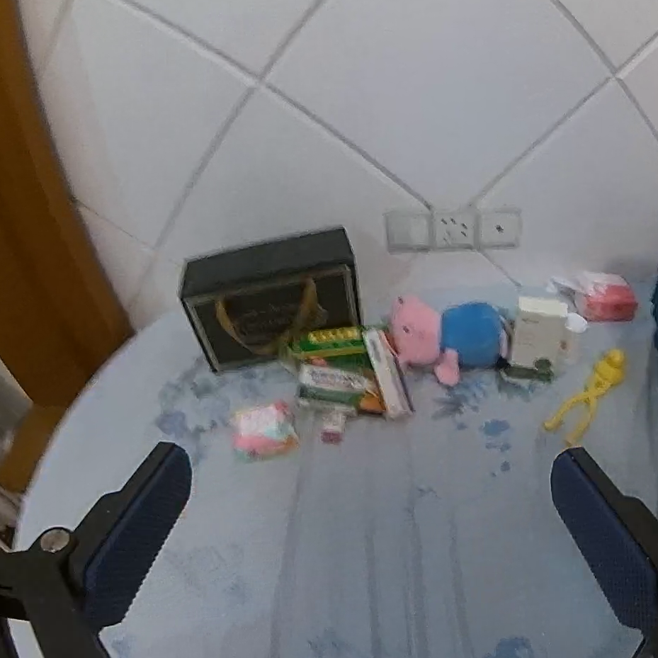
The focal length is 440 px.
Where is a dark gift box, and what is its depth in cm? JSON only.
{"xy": [272, 297], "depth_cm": 66.5}
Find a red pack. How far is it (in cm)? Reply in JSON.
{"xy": [606, 297], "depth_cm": 72.5}
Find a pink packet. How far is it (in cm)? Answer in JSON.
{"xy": [265, 428], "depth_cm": 59.7}
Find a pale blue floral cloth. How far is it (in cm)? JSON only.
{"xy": [367, 550], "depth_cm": 49.1}
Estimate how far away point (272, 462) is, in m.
0.60
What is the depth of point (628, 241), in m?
0.77
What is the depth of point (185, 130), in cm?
67.1
